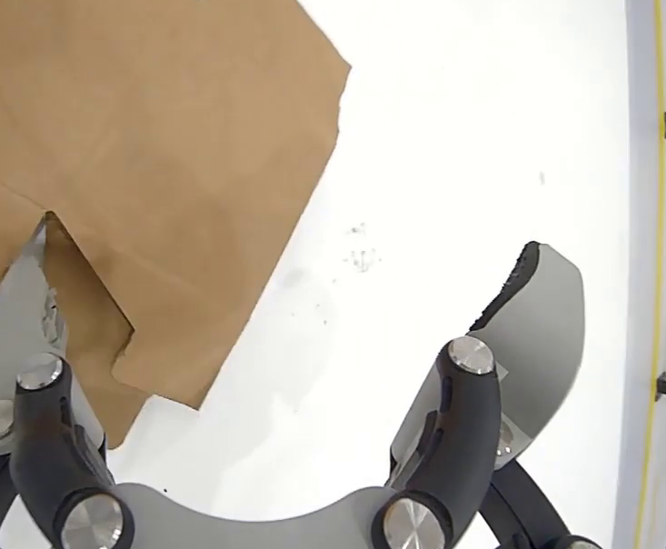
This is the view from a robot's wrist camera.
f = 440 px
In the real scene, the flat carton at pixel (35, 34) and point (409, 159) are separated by 17 centimetres, point to point.
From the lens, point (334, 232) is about 20 centimetres away.
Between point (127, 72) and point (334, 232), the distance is 11 centimetres.
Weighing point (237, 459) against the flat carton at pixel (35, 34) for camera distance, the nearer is the flat carton at pixel (35, 34).
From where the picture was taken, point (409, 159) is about 23 centimetres away.
